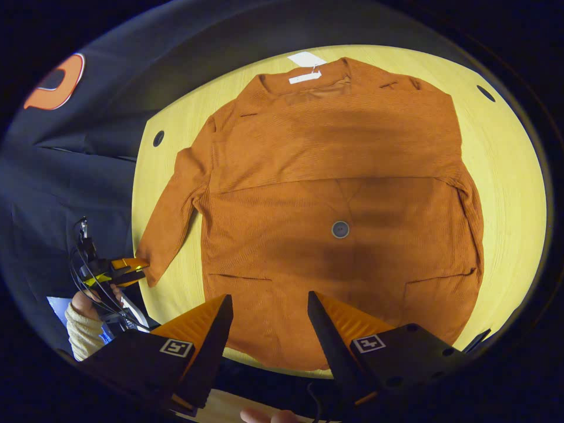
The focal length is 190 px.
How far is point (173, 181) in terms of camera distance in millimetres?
346

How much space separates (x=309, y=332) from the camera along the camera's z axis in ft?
0.713

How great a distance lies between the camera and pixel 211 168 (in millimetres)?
309

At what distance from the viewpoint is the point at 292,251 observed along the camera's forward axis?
24.4 cm

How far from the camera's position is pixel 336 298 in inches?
8.34

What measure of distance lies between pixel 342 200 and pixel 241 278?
200mm

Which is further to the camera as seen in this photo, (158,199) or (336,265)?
(158,199)

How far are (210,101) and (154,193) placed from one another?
29.4 cm

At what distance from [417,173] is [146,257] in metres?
0.595

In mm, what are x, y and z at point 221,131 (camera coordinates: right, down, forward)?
(-110, -172, 311)

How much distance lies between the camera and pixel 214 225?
306mm

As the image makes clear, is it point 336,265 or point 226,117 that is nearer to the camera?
point 336,265

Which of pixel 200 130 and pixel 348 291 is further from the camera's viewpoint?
pixel 200 130

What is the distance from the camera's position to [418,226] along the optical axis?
183 mm

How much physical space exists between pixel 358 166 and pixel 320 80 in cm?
19.9

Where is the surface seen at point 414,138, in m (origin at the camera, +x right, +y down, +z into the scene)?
(0.165, -0.101, 0.173)

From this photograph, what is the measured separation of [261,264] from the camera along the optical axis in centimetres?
26.3

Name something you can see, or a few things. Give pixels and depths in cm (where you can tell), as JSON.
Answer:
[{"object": "yellow wooden table", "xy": [508, 176]}, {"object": "orange knit garment", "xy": [338, 153], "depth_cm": 21.4}]
